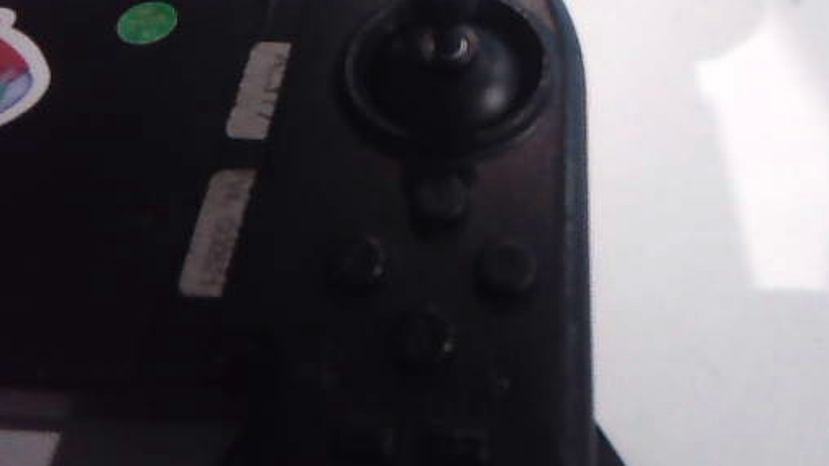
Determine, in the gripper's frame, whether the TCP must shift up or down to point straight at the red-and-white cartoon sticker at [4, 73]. Move the gripper up.
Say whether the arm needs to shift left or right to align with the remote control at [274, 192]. My answer: left.
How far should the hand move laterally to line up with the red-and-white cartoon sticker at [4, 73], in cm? About 7.1cm to the left.
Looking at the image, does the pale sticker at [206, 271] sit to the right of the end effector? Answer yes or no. No
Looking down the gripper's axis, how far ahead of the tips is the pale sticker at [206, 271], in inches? Roughly 0.5in.
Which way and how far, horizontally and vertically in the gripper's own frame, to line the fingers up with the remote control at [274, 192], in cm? You'd move 2.0cm to the left and 2.5cm up.
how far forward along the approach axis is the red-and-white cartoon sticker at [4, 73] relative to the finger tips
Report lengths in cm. 4.5cm along the approach axis.
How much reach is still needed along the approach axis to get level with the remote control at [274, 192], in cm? 1.6cm more.
